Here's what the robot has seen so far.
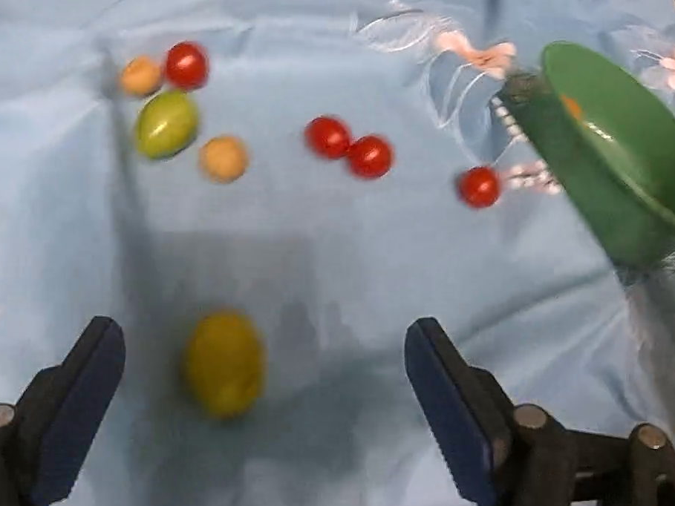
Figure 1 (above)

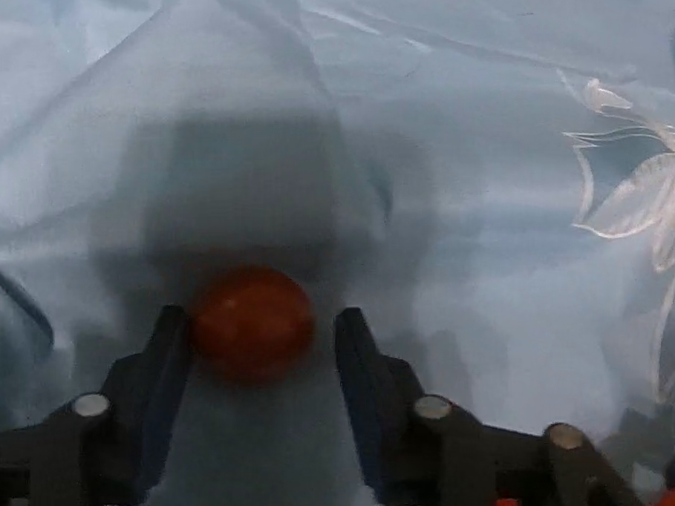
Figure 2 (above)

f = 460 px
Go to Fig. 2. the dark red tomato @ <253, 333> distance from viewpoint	10 cm
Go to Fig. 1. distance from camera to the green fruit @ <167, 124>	25 cm
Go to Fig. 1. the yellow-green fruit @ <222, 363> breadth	3 cm
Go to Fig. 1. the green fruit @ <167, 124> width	4 cm
